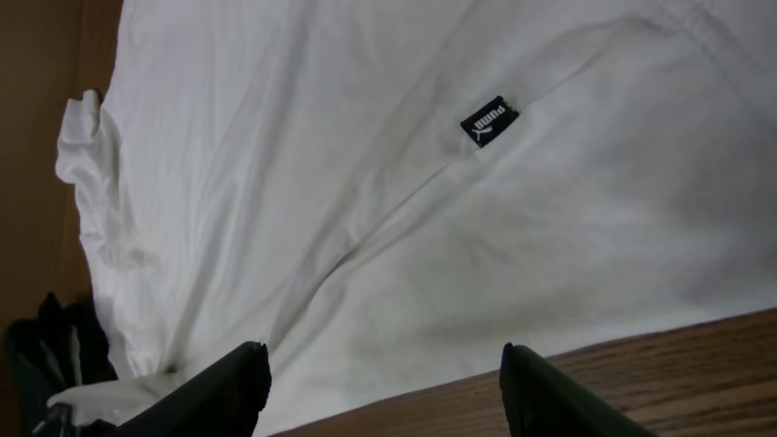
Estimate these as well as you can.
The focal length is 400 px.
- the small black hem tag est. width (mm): 11
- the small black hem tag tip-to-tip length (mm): 15
